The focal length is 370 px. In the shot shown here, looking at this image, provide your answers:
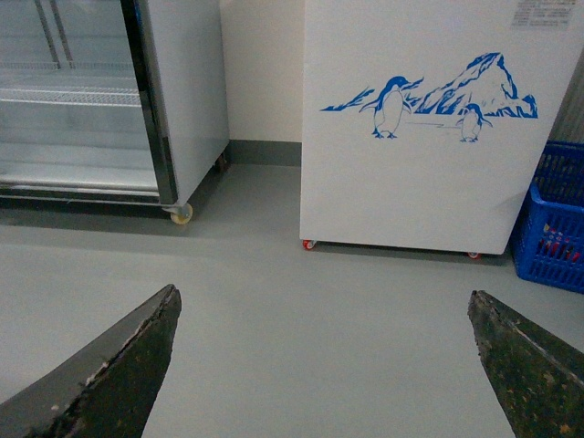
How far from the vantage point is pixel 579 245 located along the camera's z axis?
783 millimetres

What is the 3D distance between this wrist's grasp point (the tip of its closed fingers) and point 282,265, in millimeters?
794

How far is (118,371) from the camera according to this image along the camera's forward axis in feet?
0.229

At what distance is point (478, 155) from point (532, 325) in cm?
77.0

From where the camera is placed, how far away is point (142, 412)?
82mm

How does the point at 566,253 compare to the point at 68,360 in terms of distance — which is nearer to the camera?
the point at 68,360

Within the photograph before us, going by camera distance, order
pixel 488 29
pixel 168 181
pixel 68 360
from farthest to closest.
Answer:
pixel 168 181, pixel 488 29, pixel 68 360

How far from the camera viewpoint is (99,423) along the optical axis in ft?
0.216

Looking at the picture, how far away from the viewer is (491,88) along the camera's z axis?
0.679 m

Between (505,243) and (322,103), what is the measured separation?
1.785 ft

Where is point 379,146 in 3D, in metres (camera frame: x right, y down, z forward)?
(0.185, -0.165, 0.772)

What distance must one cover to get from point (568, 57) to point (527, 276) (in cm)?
47.4

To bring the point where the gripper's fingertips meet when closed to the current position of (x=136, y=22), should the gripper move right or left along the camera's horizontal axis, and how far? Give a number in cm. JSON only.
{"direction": "left", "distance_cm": 30.8}

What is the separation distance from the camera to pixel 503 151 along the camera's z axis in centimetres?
74.4

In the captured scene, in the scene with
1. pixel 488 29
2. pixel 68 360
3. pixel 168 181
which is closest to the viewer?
pixel 68 360

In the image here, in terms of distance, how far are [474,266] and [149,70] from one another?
0.874 metres

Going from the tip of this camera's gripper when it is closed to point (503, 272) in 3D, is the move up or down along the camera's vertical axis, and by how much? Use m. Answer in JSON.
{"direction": "down", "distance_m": 0.096}

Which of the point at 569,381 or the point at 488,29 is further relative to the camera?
the point at 488,29

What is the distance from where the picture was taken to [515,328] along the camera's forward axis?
0.081 meters

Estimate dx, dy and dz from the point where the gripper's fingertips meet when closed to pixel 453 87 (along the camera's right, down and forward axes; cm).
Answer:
(29.8, -28.2, 58.6)

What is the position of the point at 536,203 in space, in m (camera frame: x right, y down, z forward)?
(0.521, -0.043, 0.769)

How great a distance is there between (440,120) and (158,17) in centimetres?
60.6

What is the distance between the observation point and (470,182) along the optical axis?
2.581 ft

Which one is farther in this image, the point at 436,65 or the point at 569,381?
the point at 436,65

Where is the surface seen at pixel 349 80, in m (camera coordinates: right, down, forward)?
(0.114, -0.280, 0.709)

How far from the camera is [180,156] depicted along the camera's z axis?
88.1cm

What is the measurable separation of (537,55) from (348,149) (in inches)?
14.70
